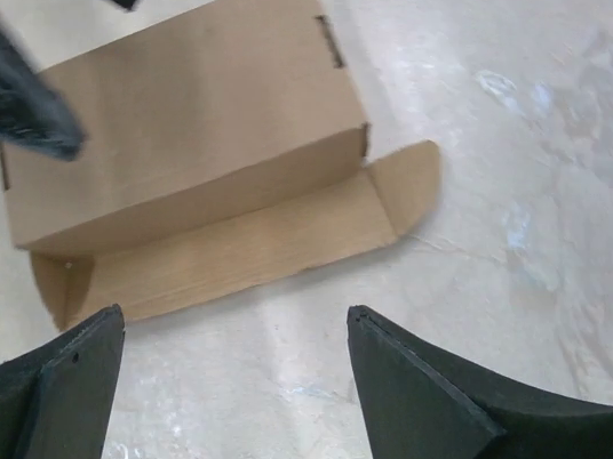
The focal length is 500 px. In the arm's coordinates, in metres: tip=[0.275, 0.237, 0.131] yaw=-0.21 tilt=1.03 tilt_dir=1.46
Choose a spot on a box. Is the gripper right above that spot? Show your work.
Box: at (217, 194)
Spot straight below the gripper: (274, 313)
Error right in the picture ≈ -0.024 m
Error up in the picture ≈ 0.057 m
Picture right, in the arm's axes = (cos(yaw), sin(yaw)) = (cos(-0.21), sin(-0.21)) = (0.978, -0.208)
Picture up, in the arm's axes = (-sin(yaw), cos(yaw)) = (0.208, 0.978)
Move = error right × picture right + error up × picture up = -0.024 × (0.978, -0.208) + 0.057 × (0.208, 0.978) = (-0.012, 0.061) m
Target = tip + move = (0.275, 0.237) + (-0.012, 0.061) = (0.263, 0.298) m
Distance to move = √((-0.012)² + 0.061²) = 0.062 m
Lined up (within 0.02 m)? 0.062 ≥ 0.02, so no
